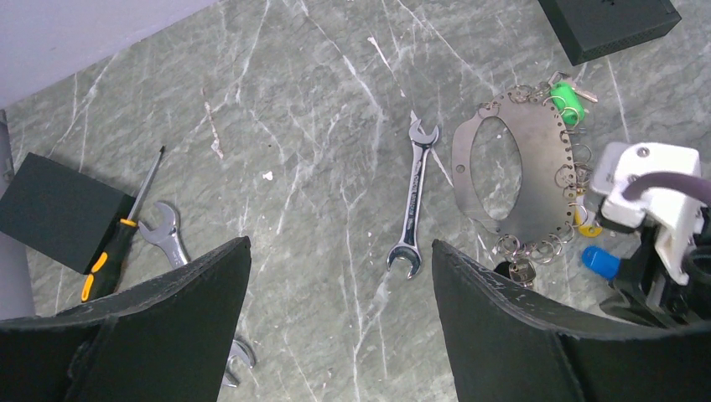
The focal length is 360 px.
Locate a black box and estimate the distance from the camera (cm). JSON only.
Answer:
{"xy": [59, 209], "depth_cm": 42.4}

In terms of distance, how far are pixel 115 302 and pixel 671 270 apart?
0.271 metres

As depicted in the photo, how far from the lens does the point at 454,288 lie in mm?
114

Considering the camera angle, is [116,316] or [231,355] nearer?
[116,316]

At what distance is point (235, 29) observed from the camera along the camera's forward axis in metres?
0.476

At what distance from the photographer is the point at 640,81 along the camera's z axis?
37.6cm

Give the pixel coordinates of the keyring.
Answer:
[511, 172]

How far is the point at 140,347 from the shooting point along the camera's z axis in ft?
0.239

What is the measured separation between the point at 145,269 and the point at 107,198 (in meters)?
0.093

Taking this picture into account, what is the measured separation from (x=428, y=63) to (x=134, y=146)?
1.245ft

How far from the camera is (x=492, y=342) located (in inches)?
3.30

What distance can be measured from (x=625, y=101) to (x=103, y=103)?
631mm

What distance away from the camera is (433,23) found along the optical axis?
431mm

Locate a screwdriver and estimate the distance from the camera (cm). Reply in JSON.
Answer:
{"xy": [126, 230], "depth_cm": 41.6}

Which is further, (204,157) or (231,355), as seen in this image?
(204,157)

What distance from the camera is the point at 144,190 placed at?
433mm

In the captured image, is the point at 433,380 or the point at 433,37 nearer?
the point at 433,380

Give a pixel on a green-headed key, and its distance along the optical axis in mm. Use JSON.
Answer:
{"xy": [568, 96], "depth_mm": 379}

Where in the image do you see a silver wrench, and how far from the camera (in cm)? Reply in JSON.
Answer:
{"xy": [415, 197], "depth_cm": 38.4}

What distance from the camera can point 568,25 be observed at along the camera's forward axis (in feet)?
1.238

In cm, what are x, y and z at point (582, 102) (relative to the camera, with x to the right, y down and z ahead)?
(24.2, -10.7, 38.1)

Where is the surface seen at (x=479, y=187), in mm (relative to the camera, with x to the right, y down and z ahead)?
(130, -17, 378)
